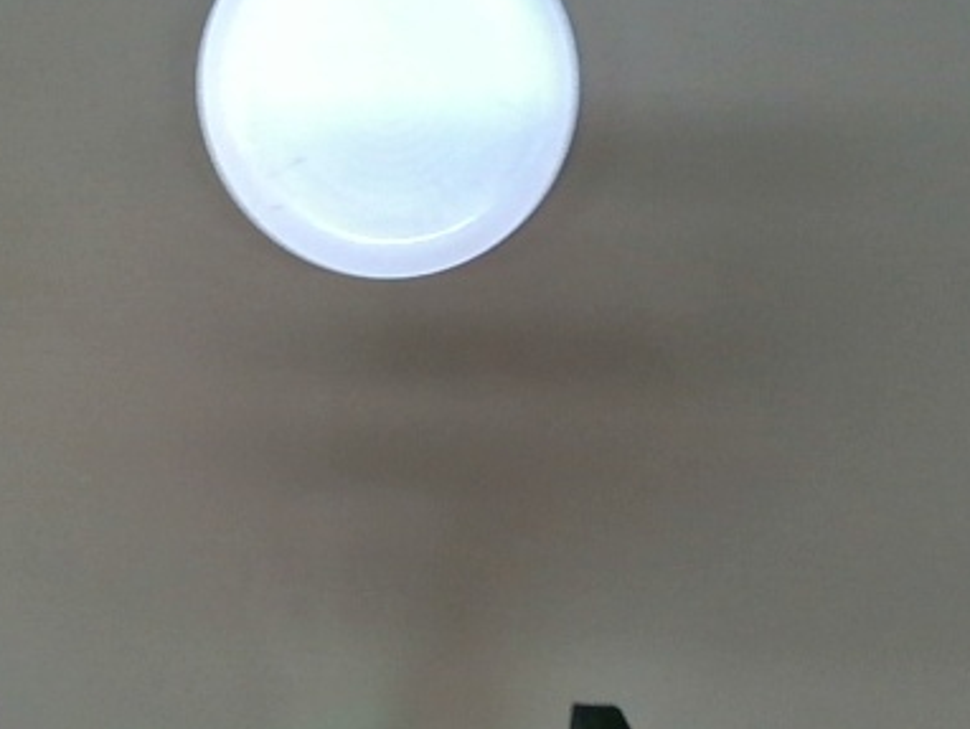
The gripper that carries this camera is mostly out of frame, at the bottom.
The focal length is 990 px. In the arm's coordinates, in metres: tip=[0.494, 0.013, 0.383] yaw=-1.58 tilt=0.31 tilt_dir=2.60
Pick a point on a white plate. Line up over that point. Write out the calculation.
White plate: at (389, 67)
Spot straight below the gripper: (442, 214)
Offset right in the image ~ -0.028 m
Offset up in the image ~ 0.073 m
Image right, in the arm's axes = (cos(yaw), sin(yaw)) = (cos(-1.58), sin(-1.58)) = (-0.009, -1.000)
Image up, in the arm's axes = (-sin(yaw), cos(yaw)) = (1.000, -0.009)
Move = offset right * image right + offset up * image up = -0.028 * (-0.009, -1.000) + 0.073 * (1.000, -0.009) = (0.073, 0.027) m
Goal = tip + move = (0.494, 0.013) + (0.073, 0.027) = (0.567, 0.040) m
Length of the move = sqrt(0.073**2 + 0.027**2) = 0.078 m
Lined up already (within 0.02 m)? 0.078 >= 0.02, so no
